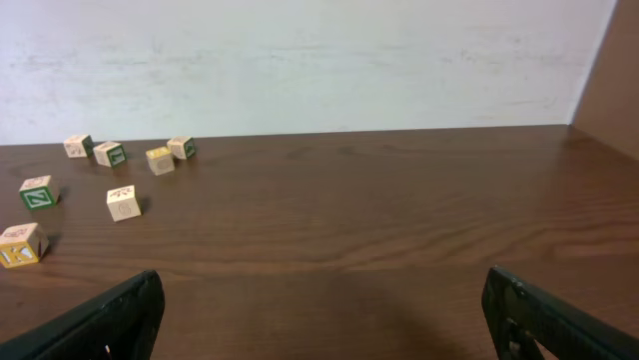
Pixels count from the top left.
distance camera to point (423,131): 0.63 metres
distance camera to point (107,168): 0.50 metres
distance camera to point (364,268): 0.33 metres
